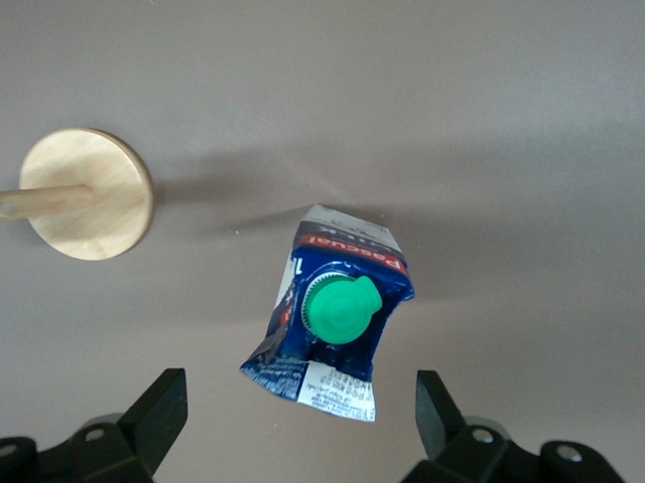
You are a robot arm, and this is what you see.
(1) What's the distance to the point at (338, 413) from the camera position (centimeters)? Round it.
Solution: 17 cm
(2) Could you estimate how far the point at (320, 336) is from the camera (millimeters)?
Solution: 168 mm
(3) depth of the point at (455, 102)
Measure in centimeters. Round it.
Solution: 33 cm
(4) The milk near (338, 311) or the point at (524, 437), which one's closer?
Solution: the milk near (338, 311)
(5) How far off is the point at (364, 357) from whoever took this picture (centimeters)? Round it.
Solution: 18 cm
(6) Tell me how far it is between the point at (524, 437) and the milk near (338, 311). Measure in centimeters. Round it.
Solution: 35 cm
